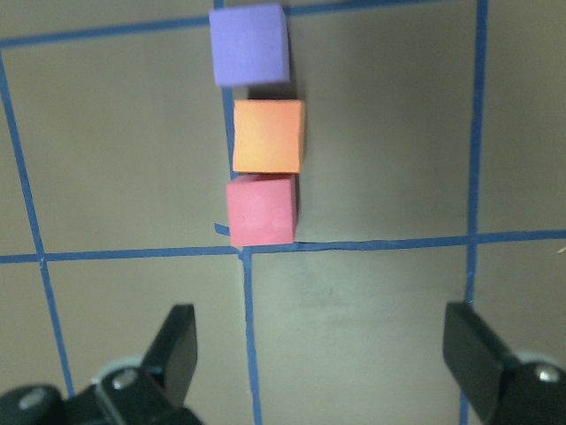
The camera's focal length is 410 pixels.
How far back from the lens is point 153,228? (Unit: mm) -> 453 millimeters
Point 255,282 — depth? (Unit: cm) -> 45.9 centimeters
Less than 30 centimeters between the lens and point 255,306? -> No
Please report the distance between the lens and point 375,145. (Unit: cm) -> 41.0 centimeters
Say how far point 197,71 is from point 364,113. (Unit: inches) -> 6.7 inches
